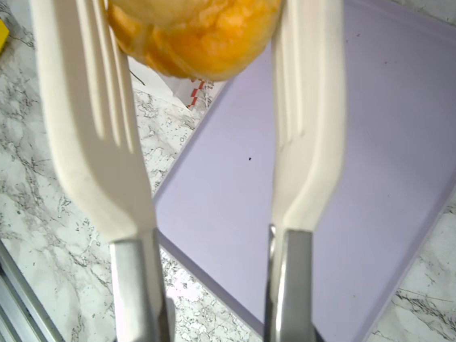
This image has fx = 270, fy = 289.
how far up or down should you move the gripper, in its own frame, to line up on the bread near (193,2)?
3.5 inches up
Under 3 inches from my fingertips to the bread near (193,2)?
No
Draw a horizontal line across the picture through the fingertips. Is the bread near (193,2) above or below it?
Above
